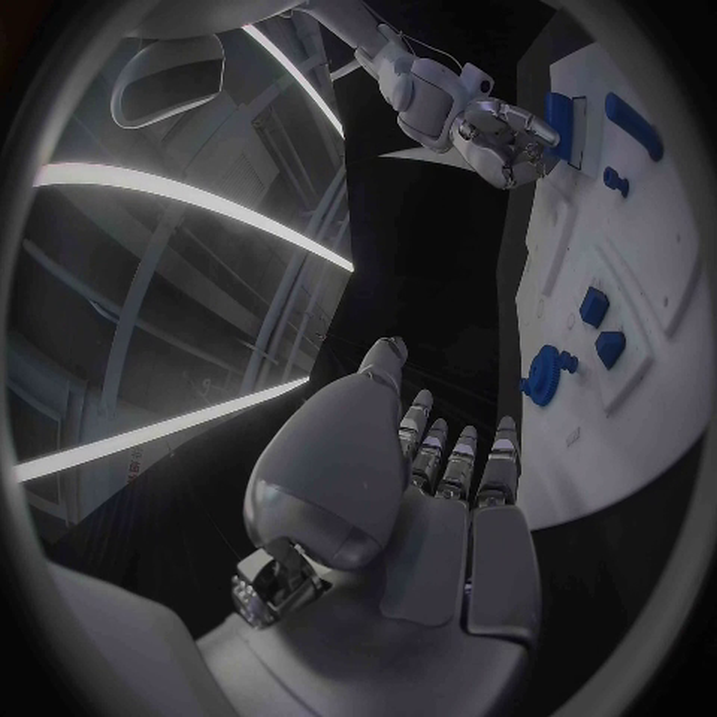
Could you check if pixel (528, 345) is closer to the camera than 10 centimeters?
no

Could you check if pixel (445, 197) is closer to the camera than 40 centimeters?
no

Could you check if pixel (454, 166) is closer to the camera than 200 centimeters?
yes

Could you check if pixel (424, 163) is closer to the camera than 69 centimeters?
no

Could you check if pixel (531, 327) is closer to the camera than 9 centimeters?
no

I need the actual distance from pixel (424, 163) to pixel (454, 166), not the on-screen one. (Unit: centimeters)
17.9

